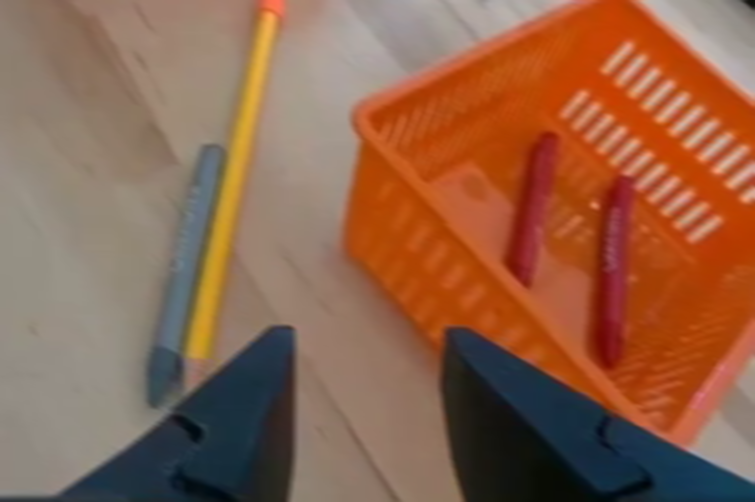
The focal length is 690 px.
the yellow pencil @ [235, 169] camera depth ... 22.4 centimetres
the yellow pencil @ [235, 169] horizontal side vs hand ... left
